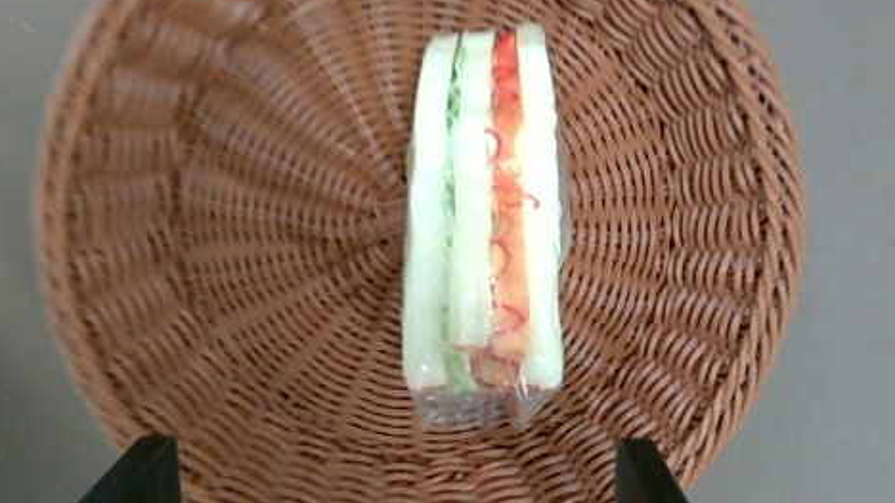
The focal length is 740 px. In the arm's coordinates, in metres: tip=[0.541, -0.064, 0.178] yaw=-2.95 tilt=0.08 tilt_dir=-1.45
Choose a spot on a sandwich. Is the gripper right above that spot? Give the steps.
Sandwich: pixel (482, 228)
Where the gripper would land: (413, 383)
Offset right in the picture ≈ 0.020 m
Offset up in the picture ≈ 0.042 m
Picture right, in the arm's axes = (cos(yaw), sin(yaw)) = (cos(-2.95), sin(-2.95)) = (-0.982, -0.190)
Picture up, in the arm's axes = (-sin(yaw), cos(yaw)) = (0.190, -0.982)
Move = offset right · picture right + offset up · picture up = 0.020 · (-0.982, -0.190) + 0.042 · (0.190, -0.982) = (-0.012, -0.045) m
Goal = tip + move = (0.541, -0.064) + (-0.012, -0.045) = (0.529, -0.109) m
Distance to move = √((-0.012)² + (-0.045)²) = 0.047 m
Lined up (within 0.02 m)? 0.047 ≥ 0.02, so no
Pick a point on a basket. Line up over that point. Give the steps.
Basket: pixel (224, 125)
Where the gripper would land: (413, 383)
Offset right in the picture ≈ -0.086 m
Offset up in the picture ≈ 0.077 m
Picture right, in the arm's axes = (cos(yaw), sin(yaw)) = (cos(-2.95), sin(-2.95)) = (-0.982, -0.190)
Picture up, in the arm's axes = (-sin(yaw), cos(yaw)) = (0.190, -0.982)
Move = offset right · picture right + offset up · picture up = -0.086 · (-0.982, -0.190) + 0.077 · (0.190, -0.982) = (0.099, -0.059) m
Goal = tip + move = (0.541, -0.064) + (0.099, -0.059) = (0.640, -0.123) m
Distance to move = √(0.099² + (-0.059)²) = 0.115 m
Lined up before the move (within 0.02 m)? 0.115 ≥ 0.02, so no
